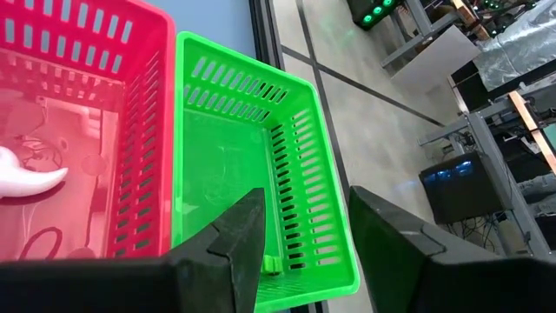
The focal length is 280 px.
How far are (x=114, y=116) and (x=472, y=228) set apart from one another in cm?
285.5

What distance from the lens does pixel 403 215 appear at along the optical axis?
0.259ft

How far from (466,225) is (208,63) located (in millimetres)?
2786

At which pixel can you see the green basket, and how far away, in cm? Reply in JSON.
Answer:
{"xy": [234, 165], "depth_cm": 21.6}

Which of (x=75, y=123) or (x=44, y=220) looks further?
(x=75, y=123)

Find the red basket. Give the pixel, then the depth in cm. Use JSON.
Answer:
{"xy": [87, 130], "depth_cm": 16.2}

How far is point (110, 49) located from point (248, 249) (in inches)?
6.14

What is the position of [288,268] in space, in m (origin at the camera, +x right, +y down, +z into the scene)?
(0.009, 0.080, 0.203)

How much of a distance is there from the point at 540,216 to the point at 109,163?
2.78 metres

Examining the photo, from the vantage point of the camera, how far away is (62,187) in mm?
144

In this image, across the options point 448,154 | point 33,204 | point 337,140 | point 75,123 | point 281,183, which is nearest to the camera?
point 33,204

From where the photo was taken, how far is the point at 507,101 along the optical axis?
222.8 cm

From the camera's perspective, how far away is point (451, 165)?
225.3cm

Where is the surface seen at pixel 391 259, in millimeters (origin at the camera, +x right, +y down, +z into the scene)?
(29, 26, 72)

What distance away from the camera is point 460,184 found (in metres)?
2.18

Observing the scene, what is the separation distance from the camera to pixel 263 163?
23.4cm

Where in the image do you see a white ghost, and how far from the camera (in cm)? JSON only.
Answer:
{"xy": [25, 181], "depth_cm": 12.8}

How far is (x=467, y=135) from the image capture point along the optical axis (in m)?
2.67

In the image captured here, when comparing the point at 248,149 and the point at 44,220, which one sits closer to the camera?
the point at 44,220

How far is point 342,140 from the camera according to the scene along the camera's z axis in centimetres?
190.0
